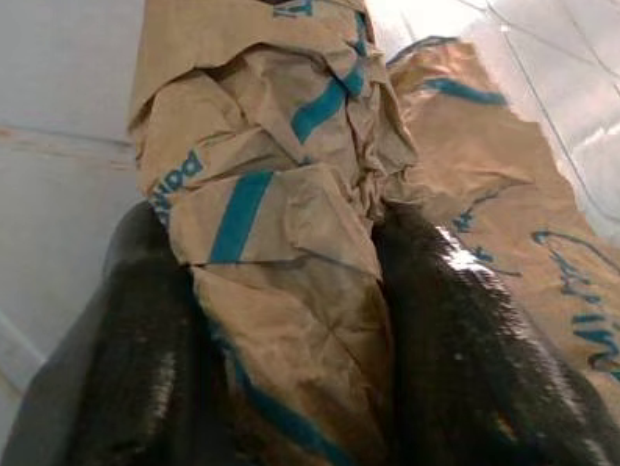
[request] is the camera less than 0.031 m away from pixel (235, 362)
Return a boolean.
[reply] False
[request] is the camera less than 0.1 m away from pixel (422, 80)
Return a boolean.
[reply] False
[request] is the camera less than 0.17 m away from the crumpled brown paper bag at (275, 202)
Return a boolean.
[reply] True
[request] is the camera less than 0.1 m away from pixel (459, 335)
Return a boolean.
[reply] True
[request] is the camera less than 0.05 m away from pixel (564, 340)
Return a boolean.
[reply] False
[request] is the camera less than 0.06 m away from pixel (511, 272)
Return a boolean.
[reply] False
